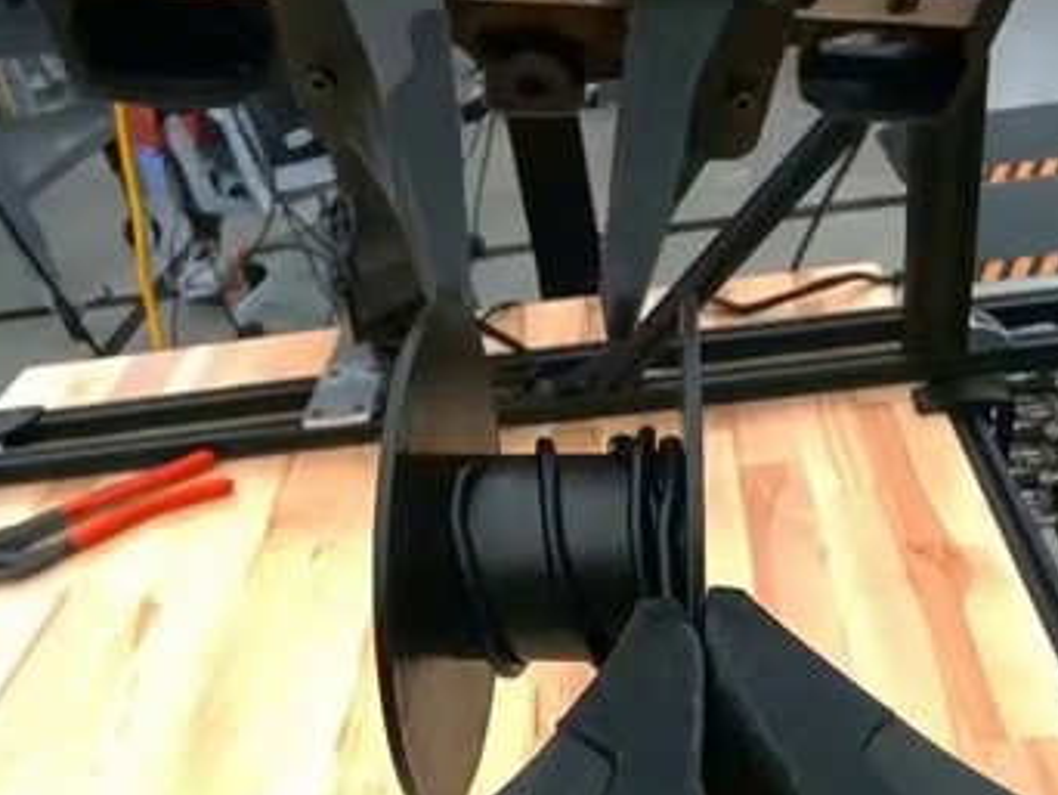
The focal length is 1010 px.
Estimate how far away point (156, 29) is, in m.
0.185
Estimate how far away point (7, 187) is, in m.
2.562
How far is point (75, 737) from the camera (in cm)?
55.7
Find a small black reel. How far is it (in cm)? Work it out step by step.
Position in the image: (527, 542)
Edges: (375, 562), (697, 562)
Apparent size = 697 - 375 = 322 px
Physical size ~ 4.0 cm
Distance = focal length * physical size / apparent size = 1010 * 4.0 / 322 = 12.5 cm
